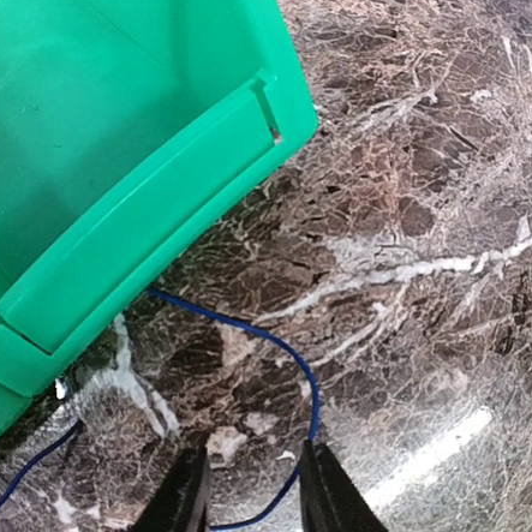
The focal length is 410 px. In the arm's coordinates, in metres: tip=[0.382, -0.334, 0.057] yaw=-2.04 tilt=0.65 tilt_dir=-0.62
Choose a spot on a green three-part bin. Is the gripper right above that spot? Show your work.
Green three-part bin: at (76, 108)
Going straight down, the gripper lands at: (242, 429)
Gap right in the image ≈ -0.065 m
Gap up in the image ≈ 0.119 m
Image right, in the arm's axes = (cos(yaw), sin(yaw)) = (cos(-2.04), sin(-2.04)) = (-0.452, -0.892)
Image up, in the arm's axes = (-sin(yaw), cos(yaw)) = (0.892, -0.452)
Move = gap right × image right + gap up × image up = -0.065 × (-0.452, -0.892) + 0.119 × (0.892, -0.452) = (0.136, 0.004) m
Target = tip + move = (0.382, -0.334) + (0.136, 0.004) = (0.518, -0.330) m
Length of the move = √(0.136² + 0.004²) = 0.136 m
Lined up (within 0.02 m)? 0.136 ≥ 0.02, so no
